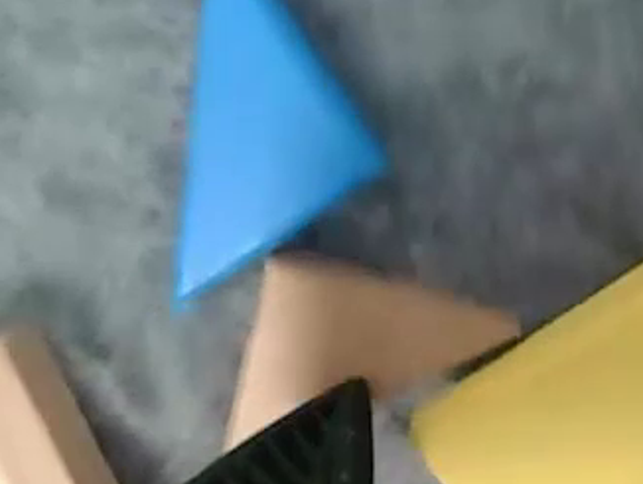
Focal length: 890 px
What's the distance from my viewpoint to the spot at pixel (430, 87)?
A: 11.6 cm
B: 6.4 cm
A
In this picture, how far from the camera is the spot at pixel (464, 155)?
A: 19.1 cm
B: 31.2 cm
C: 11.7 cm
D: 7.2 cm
C
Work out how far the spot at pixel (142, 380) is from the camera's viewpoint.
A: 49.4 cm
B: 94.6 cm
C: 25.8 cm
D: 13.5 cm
D
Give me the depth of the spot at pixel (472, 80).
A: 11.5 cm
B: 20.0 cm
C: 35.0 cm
A
